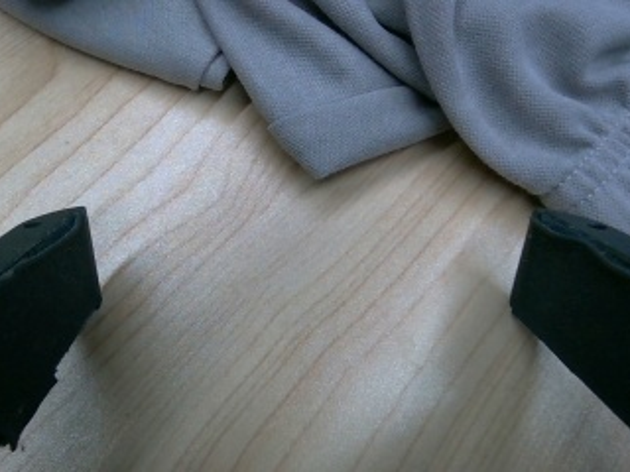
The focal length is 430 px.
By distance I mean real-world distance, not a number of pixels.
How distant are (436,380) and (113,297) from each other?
75 millimetres

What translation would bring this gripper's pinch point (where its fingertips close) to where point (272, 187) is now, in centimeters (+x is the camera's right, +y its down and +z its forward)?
(-0.5, -0.8, 0.2)

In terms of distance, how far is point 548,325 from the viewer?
0.269 ft

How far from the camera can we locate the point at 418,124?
0.113 meters

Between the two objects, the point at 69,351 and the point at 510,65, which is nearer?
the point at 69,351

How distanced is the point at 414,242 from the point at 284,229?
0.032m

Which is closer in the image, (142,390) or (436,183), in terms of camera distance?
(142,390)

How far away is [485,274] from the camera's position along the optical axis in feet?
0.350

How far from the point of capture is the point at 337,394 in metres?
0.092

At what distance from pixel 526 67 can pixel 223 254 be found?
0.089m

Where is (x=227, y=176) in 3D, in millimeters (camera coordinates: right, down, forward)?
(-23, -16, 109)

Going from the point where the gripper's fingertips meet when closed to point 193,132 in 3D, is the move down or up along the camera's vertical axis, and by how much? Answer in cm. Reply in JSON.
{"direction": "up", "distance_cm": 2.4}

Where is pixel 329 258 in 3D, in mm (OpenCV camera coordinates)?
(3, 5, 104)

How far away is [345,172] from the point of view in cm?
11.3

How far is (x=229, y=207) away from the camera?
10.6 cm

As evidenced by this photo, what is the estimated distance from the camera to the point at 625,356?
69 mm

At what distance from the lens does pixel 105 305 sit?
94 mm

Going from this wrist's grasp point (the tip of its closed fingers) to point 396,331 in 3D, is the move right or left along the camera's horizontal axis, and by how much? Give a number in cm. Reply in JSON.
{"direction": "right", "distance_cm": 2.4}

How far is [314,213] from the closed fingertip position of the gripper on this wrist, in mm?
5

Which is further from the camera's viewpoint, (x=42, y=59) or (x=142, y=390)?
(x=42, y=59)

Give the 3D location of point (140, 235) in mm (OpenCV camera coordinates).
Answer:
(-43, 0, 101)

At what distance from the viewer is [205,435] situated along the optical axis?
8.6 centimetres

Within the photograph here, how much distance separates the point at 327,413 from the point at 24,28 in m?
0.140

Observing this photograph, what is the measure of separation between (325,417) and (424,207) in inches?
2.22
